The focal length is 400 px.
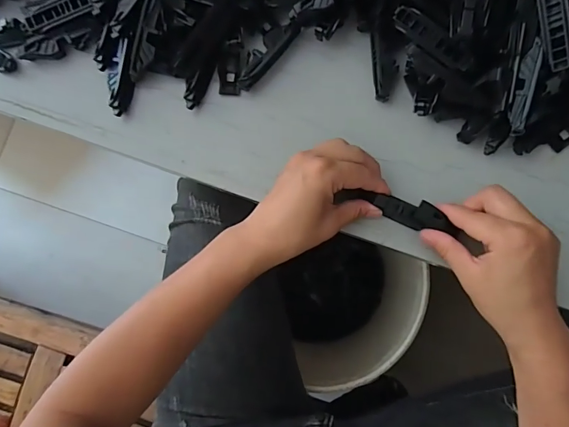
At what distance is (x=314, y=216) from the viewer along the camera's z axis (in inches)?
11.78

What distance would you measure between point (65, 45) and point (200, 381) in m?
0.365

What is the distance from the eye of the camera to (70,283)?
35.50 inches

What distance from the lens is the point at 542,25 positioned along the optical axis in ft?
1.010

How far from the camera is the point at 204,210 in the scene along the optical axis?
1.546 feet

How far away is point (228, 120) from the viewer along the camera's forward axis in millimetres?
374

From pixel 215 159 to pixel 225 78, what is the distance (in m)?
0.075

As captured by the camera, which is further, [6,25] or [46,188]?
[46,188]

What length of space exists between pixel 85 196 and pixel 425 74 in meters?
0.804

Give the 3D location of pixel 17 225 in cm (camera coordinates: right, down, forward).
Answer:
(-60.5, 2.9, 93.1)

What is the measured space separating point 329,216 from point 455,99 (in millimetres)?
148

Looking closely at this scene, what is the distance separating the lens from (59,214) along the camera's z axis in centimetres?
91.7

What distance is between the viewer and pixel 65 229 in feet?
2.987

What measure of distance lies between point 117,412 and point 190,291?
0.102 metres

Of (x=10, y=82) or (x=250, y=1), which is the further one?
(x=10, y=82)

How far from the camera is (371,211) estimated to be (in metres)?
0.336

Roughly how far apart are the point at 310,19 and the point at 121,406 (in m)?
0.348

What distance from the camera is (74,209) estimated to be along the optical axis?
2.992ft

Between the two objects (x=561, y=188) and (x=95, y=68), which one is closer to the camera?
(x=561, y=188)

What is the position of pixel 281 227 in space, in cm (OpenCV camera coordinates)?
(-0.2, 1.1, 29.7)

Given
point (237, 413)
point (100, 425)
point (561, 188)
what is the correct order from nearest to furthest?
point (100, 425) < point (561, 188) < point (237, 413)

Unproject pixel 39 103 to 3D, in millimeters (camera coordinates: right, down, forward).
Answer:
(-230, -102, 390)

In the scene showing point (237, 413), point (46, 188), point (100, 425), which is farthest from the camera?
point (46, 188)
